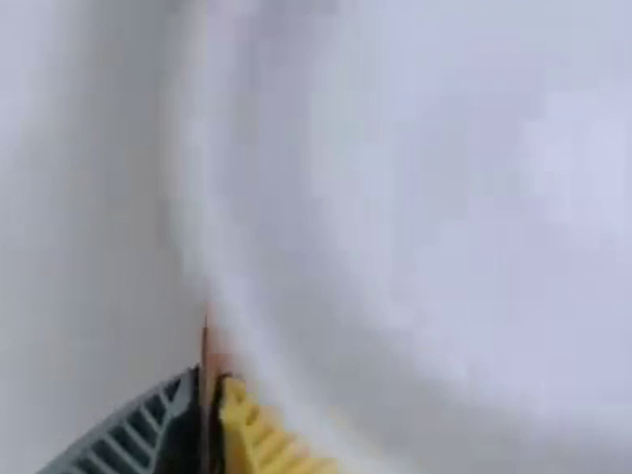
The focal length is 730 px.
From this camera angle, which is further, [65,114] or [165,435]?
[65,114]

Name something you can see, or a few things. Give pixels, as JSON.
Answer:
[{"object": "white cap", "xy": [504, 196]}]

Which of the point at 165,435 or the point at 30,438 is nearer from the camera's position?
the point at 165,435

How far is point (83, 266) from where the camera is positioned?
0.163 metres

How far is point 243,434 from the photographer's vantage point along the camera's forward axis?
0.114 metres

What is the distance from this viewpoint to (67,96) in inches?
6.61

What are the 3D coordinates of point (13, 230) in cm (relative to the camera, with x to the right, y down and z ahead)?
(-6.8, -0.2, 16.2)

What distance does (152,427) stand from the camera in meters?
0.108

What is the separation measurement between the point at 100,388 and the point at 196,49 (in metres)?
0.081

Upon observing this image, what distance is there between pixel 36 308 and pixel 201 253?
0.128ft

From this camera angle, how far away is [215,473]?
121mm

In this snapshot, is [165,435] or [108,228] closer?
[165,435]

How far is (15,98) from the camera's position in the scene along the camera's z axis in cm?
16.7

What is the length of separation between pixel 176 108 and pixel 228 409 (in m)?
0.079

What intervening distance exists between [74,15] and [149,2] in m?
0.018

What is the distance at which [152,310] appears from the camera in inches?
6.41

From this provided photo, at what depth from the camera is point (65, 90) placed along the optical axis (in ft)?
0.552

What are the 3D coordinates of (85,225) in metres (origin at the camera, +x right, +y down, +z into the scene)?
(-0.052, -0.003, 0.164)
